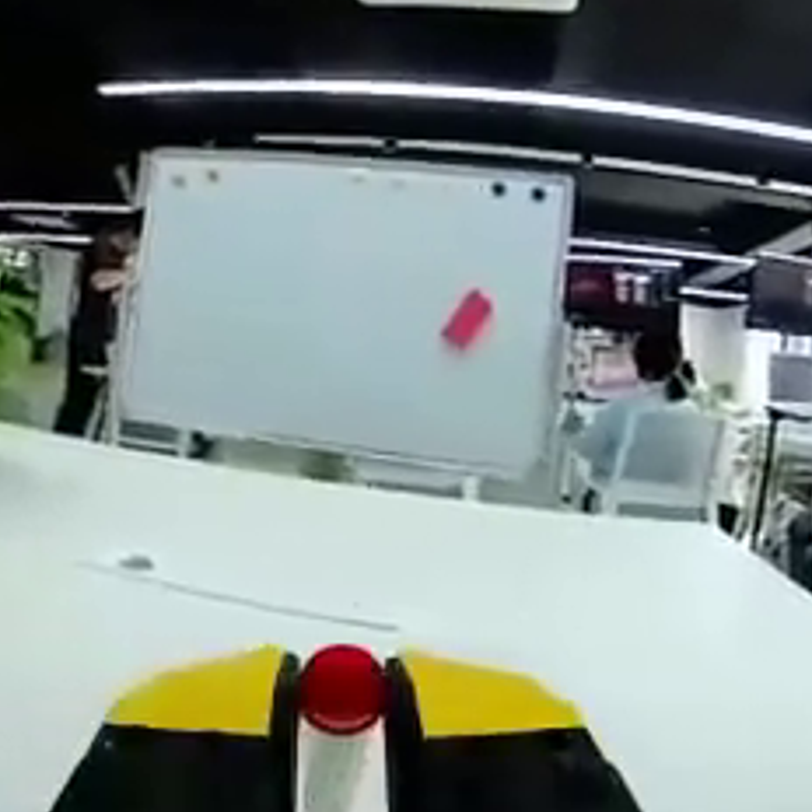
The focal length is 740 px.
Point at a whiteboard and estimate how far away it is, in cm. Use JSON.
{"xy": [302, 281], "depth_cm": 151.5}
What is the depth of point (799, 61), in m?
3.07
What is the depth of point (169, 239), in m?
1.59
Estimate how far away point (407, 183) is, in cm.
147.4
